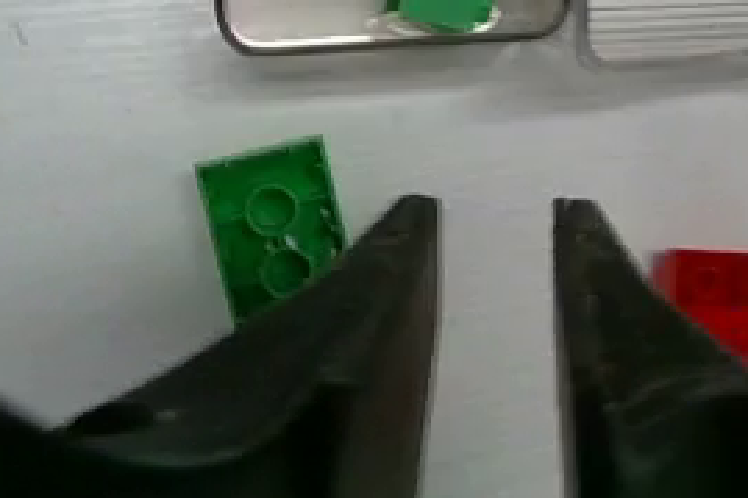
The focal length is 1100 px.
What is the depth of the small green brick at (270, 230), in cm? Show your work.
Physical size ≈ 3.1 cm
Edges: (215, 244), (336, 214)
Apparent size = √((336 − 215)² + (244 − 214)²) = 125 px
Depth = focal length × physical size ÷ apparent size = 1100 × 3.1 ÷ 125 = 27.3 cm
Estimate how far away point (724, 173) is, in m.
0.33
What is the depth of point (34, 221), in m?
0.27
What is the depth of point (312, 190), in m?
0.28
